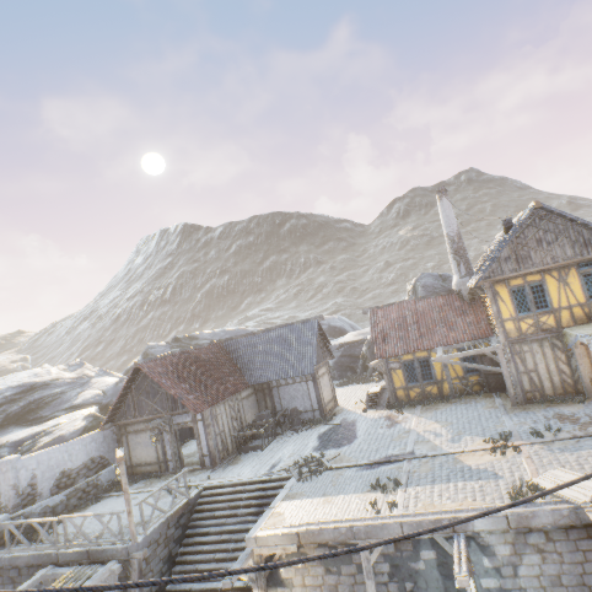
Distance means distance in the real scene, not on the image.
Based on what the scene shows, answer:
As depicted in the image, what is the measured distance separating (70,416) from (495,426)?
27.7m

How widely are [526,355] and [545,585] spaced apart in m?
9.86

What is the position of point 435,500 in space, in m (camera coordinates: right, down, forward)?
(4.31, 6.16, 12.18)

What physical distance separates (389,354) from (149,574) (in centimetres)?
1447

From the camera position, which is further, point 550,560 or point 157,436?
point 157,436

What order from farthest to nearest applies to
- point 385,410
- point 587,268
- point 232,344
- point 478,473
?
point 232,344 → point 385,410 → point 587,268 → point 478,473

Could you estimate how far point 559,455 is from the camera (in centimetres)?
1268

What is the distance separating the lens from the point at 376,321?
965 inches

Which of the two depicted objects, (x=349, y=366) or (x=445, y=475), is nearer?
(x=445, y=475)

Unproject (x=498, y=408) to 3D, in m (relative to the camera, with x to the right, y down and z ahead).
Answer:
(9.66, 5.27, 18.35)

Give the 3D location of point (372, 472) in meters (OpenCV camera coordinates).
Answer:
(3.03, 6.66, 15.42)

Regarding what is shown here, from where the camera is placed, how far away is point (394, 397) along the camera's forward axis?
23.0 meters

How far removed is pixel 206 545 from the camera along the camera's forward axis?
1653cm

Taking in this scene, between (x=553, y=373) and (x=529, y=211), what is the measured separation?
24.6ft

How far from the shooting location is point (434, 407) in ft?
69.3

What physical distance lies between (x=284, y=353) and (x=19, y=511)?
14095 mm

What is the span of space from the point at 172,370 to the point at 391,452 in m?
12.3

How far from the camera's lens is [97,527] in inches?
686

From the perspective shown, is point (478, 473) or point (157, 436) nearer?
point (478, 473)

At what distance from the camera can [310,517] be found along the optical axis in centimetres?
1340

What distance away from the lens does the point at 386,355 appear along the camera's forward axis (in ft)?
74.7

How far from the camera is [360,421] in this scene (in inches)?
866

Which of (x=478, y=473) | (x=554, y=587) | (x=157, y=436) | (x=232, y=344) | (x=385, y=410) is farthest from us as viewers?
(x=232, y=344)
